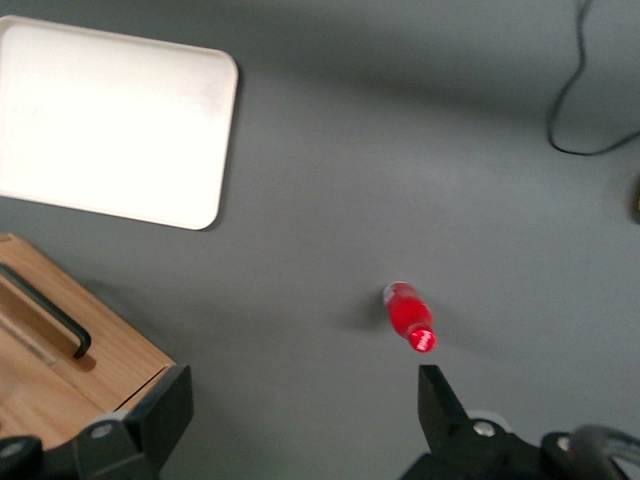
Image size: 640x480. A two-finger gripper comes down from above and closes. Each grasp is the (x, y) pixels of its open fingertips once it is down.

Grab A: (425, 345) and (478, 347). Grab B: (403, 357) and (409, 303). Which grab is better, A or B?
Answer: B

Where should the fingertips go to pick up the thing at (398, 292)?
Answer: [[390, 328], [444, 327]]

